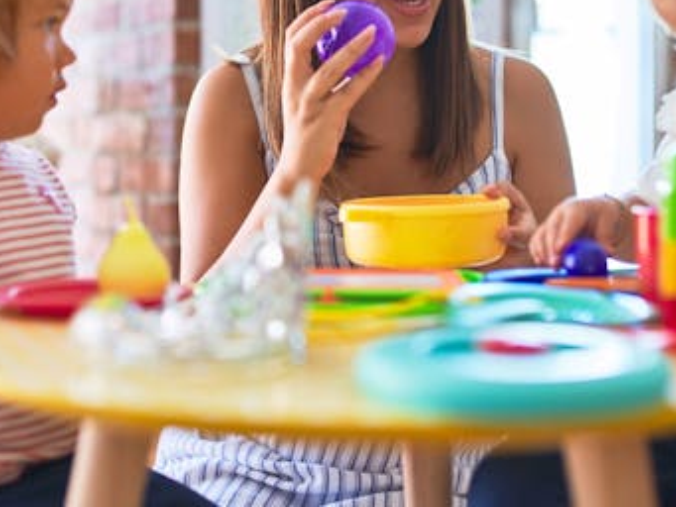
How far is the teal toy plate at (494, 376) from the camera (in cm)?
46.8
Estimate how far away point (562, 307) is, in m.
0.657
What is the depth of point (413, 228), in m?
0.906
